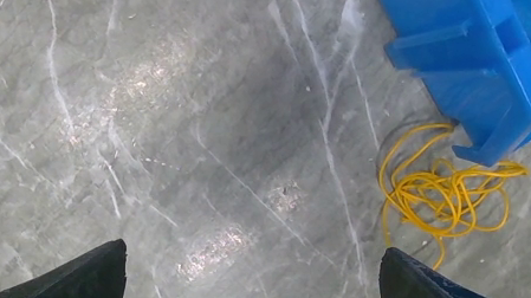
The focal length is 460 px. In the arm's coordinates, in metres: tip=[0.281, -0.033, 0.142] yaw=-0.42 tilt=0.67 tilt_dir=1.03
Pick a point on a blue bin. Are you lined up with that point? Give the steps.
Blue bin: at (502, 59)
Where the gripper would land if it went straight down: (241, 184)
Error right in the image ≈ 0.091 m
Error up in the image ≈ 0.065 m
Image right, in the arm's axes = (cos(yaw), sin(yaw)) = (cos(-0.42), sin(-0.42)) = (0.913, -0.408)
Image up, in the arm's axes = (-sin(yaw), cos(yaw)) = (0.408, 0.913)
Move = error right * image right + error up * image up = 0.091 * (0.913, -0.408) + 0.065 * (0.408, 0.913) = (0.110, 0.022) m
Goal = tip + move = (0.281, -0.033) + (0.110, 0.022) = (0.391, -0.011) m
Distance to move = sqrt(0.110^2 + 0.022^2) = 0.112 m
Lined up (within 0.02 m)? 0.112 >= 0.02, so no
